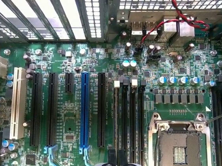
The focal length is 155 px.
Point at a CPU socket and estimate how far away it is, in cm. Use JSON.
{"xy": [181, 149], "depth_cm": 18.8}
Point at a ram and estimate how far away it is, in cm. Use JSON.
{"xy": [116, 118], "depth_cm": 19.3}
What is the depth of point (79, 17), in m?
0.15
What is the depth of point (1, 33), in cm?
18.1
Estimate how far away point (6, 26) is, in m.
0.17
